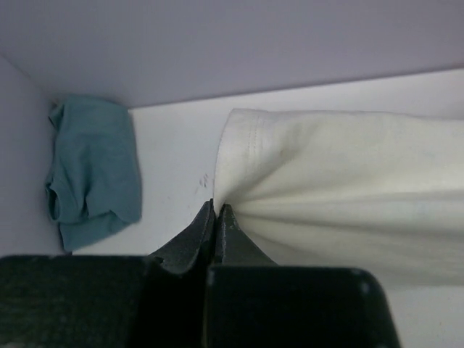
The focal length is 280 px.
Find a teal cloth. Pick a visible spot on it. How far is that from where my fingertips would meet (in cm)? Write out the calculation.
Where the fingertips would meet: pixel (219, 209), depth ~ 14.9 cm
Teal cloth: pixel (92, 185), depth ~ 49.8 cm
Forward = object depth - fingertip depth = 49.8 - 14.9 = 34.9 cm
Right of the fingertips ~ -23.8 cm
Down from the fingertips ~ -0.1 cm
Distance = sqrt(forward**2 + right**2 + down**2) = sqrt(34.9**2 + (-23.8)**2 + (-0.1)**2) = 42.2 cm
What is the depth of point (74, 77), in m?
0.479
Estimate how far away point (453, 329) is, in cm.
42.8
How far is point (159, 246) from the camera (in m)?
0.497
